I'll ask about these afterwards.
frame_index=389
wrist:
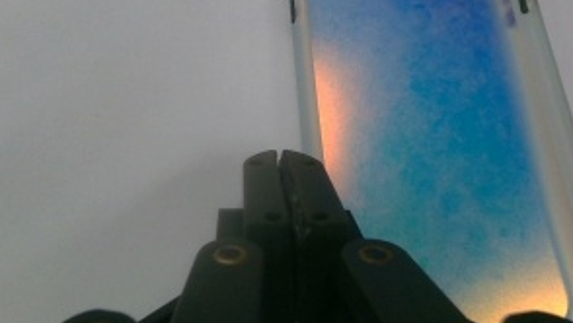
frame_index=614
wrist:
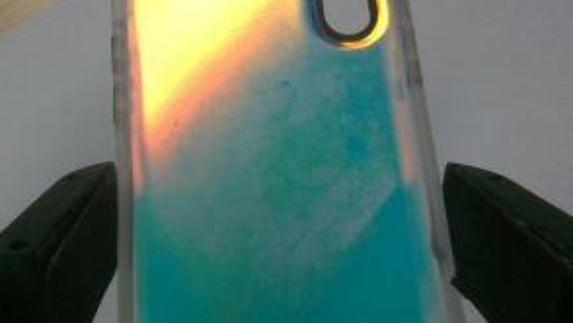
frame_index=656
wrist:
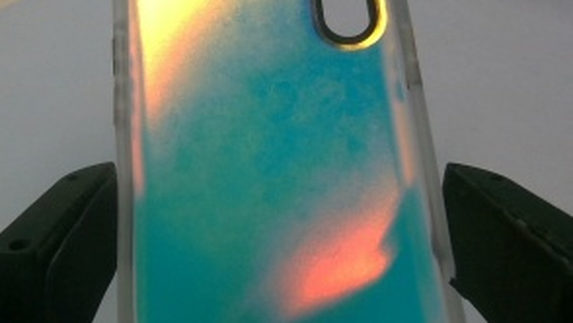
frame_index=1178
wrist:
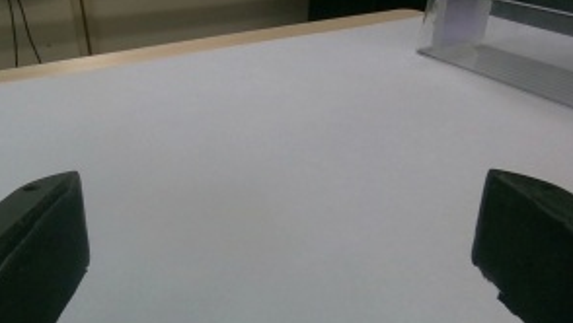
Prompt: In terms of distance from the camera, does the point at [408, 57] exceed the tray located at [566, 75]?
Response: yes

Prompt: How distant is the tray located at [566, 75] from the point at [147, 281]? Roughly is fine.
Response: approx. 0.38 metres

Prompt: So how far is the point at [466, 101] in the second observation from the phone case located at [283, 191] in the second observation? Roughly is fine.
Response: approx. 0.15 metres

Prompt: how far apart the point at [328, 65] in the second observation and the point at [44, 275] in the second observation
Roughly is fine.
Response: approx. 0.07 metres

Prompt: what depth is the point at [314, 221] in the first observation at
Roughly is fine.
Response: approx. 0.07 metres

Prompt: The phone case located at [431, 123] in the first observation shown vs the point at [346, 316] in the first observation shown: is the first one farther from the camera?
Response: yes

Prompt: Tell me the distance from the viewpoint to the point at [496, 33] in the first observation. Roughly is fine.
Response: approx. 0.14 metres

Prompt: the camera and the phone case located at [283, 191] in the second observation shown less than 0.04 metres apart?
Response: no

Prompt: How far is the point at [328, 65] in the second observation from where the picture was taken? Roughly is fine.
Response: approx. 0.09 metres

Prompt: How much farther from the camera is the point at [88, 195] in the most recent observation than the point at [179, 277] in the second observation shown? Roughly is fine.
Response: 0.16 metres

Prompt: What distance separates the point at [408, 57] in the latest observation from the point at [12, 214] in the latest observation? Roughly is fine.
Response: approx. 0.46 metres

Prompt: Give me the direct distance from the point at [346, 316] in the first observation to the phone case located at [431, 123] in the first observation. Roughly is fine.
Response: approx. 0.07 metres

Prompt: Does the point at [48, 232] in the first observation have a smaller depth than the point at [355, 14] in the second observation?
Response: yes

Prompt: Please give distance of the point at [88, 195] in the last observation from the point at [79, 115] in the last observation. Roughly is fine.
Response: approx. 0.10 metres

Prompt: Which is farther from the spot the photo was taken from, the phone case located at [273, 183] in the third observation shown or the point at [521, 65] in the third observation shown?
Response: the point at [521, 65] in the third observation shown

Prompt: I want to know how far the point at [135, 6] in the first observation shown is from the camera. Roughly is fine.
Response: approx. 0.13 metres

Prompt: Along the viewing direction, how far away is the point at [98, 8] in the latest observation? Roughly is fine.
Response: approx. 1.38 metres

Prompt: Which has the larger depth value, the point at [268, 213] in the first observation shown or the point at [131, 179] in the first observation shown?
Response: the point at [131, 179] in the first observation shown

